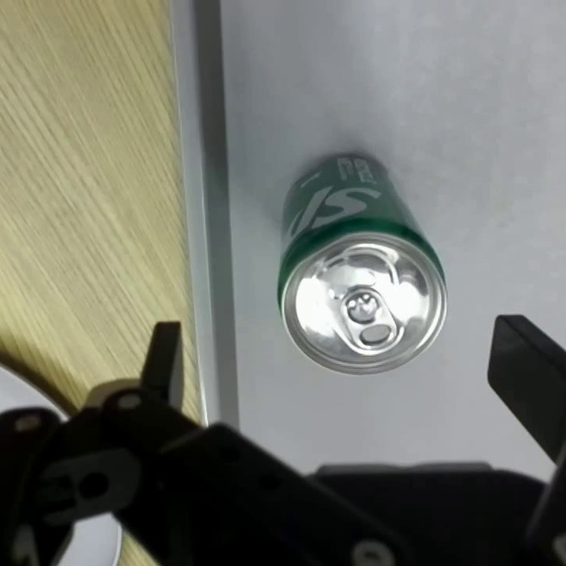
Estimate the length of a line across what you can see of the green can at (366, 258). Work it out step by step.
Physical size ≈ 5.3 cm
Endpoints: (280, 310), (418, 228)
Apparent size = sqrt((418 - 280)^2 + (310 - 228)^2) = 161 px
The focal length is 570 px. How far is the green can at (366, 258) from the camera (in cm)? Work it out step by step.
Depth = focal length * physical size / apparent size = 570 * 5.3 / 161 = 18.8 cm
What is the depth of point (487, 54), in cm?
24.9
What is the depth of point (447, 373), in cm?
31.5
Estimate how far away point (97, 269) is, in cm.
32.1
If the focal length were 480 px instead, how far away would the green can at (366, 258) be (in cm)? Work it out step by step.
Depth = focal length * physical size / apparent size = 480 * 5.3 / 161 = 15.8 cm
